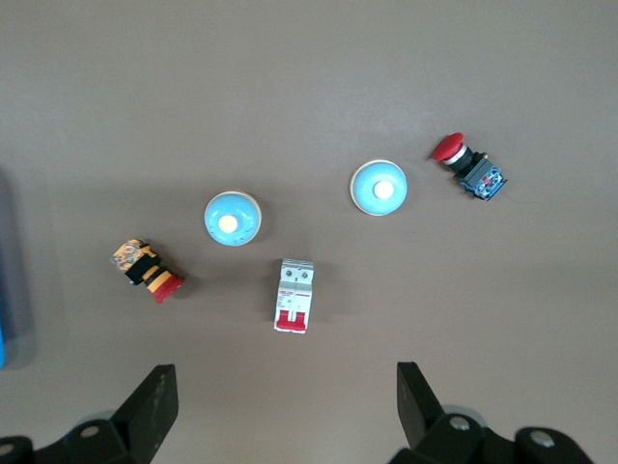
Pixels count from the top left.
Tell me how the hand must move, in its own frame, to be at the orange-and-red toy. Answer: Left: 18.7 centimetres, up: 0.2 centimetres and forward: 25.9 centimetres
